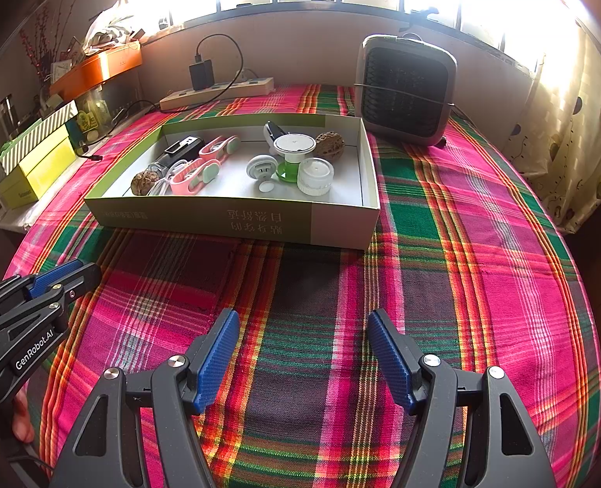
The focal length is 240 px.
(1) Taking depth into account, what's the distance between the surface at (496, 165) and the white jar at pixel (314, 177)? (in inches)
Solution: I get 11.9 inches.
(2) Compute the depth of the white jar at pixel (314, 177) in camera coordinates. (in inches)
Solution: I'd say 6.8 inches.
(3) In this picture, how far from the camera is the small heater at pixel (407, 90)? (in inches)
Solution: The camera is 8.2 inches from the small heater at pixel (407, 90).
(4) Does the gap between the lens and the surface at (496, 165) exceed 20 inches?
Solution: No
